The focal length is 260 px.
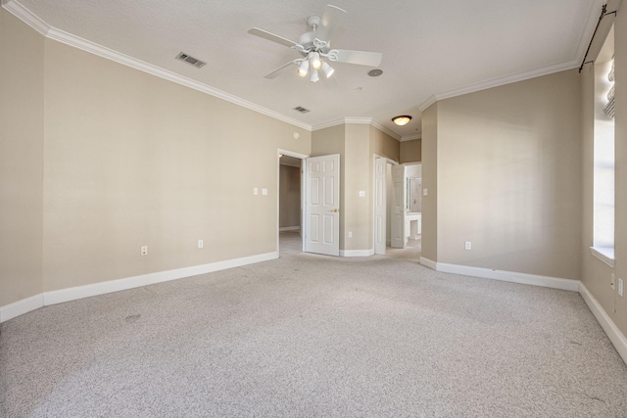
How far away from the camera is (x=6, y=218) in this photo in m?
2.29

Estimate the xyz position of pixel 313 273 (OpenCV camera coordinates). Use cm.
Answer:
(1, 96, 391)

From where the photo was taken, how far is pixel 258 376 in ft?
5.02

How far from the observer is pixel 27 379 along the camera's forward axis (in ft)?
4.86

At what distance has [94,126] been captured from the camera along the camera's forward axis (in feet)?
9.46

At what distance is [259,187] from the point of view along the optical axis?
4.73 meters

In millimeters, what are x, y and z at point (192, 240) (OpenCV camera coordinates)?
(-1742, 451, 3779)

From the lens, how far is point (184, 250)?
12.1ft

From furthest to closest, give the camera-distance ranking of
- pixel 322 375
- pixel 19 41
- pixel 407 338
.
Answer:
pixel 19 41, pixel 407 338, pixel 322 375

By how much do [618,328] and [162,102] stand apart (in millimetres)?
4988

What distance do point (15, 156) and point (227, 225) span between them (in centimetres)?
240

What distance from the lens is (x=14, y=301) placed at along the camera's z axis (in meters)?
2.33

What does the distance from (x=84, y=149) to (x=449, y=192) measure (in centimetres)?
468

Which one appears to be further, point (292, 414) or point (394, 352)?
point (394, 352)

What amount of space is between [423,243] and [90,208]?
15.2 ft

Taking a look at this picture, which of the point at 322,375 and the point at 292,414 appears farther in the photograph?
the point at 322,375

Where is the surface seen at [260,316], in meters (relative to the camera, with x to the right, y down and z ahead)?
(-0.48, 0.97, 2.37)

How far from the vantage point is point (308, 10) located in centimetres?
232

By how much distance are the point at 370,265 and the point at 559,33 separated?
358cm

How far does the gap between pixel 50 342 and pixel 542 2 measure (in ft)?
15.5

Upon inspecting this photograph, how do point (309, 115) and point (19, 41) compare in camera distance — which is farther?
point (309, 115)

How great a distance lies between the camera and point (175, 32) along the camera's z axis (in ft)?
8.74

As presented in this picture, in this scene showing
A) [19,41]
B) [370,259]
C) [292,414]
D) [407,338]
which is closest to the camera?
[292,414]
